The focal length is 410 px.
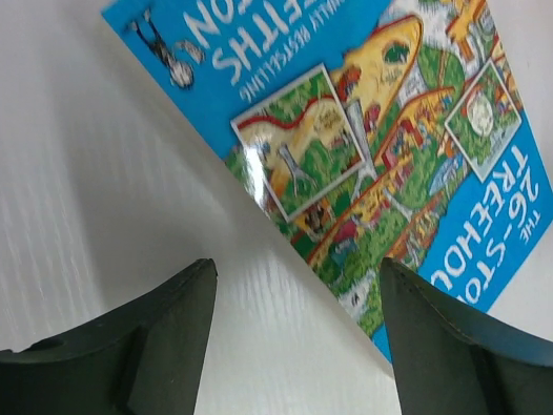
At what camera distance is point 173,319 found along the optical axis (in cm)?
10.1

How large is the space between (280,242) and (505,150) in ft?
0.376

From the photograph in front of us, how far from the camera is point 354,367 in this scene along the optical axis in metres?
0.196

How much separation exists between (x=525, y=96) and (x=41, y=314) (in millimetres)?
247

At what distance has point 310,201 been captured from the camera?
0.144 metres

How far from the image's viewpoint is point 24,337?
0.130 metres

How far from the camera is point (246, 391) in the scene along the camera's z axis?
0.558 feet

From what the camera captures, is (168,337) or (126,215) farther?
(126,215)

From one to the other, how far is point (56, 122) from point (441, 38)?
0.140 meters

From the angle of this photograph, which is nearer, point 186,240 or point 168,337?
point 168,337

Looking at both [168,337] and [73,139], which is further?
[73,139]

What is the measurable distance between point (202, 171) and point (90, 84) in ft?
0.143

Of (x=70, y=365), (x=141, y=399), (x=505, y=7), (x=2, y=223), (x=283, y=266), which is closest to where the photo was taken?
(x=70, y=365)

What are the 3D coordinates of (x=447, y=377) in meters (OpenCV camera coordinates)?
(0.034, 0.034, 0.079)

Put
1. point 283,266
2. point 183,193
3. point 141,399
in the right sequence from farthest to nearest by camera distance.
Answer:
point 283,266, point 183,193, point 141,399

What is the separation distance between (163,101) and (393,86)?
0.083 metres

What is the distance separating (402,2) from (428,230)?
90 millimetres

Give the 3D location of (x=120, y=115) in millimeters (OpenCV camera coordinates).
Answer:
(-49, -29, 132)

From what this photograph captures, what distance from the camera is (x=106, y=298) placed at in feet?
0.456

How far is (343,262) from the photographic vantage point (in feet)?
0.508

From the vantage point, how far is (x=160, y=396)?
9.2 cm

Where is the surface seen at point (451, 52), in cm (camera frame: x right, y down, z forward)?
(7.0, -6.2, 16.2)

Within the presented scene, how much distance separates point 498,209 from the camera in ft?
0.629
